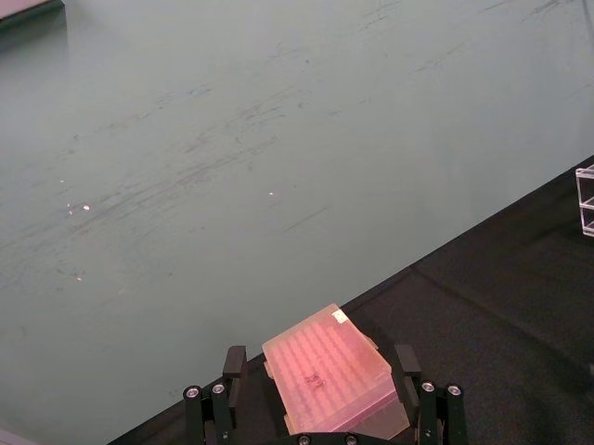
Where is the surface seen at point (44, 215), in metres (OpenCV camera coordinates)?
(-0.434, -0.004, 0.617)

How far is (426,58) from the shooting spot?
0.787 meters

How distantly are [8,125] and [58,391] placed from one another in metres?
0.488

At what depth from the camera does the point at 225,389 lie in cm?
14.7

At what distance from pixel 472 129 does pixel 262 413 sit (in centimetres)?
80.0

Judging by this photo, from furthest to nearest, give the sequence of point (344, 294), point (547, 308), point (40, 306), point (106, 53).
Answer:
point (344, 294), point (40, 306), point (106, 53), point (547, 308)

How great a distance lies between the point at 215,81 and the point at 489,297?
56.3cm

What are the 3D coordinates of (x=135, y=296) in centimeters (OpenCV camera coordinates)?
(-31.3, 15.0, 69.6)

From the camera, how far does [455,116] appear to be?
33.33 inches

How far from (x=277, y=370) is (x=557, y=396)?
0.199 m

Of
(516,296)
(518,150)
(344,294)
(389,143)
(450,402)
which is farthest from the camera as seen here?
(518,150)

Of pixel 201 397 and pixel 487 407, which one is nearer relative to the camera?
pixel 201 397

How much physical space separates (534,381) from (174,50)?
67.5cm

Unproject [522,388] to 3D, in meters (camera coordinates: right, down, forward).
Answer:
(0.161, 0.123, 0.261)

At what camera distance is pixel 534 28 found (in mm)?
861

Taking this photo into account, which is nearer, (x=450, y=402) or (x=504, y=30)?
(x=450, y=402)

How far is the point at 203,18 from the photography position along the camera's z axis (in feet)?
2.085

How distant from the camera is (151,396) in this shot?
2.468 ft

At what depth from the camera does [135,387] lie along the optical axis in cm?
73.6

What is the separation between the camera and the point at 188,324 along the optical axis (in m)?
0.747

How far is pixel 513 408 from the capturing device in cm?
25.1

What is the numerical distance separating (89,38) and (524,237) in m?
0.697

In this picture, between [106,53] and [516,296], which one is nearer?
[516,296]
